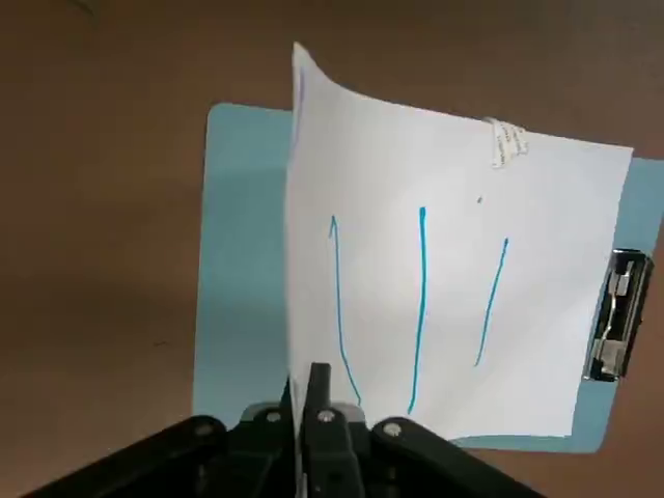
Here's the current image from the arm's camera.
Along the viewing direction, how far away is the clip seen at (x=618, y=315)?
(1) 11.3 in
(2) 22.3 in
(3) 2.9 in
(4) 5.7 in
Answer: 1
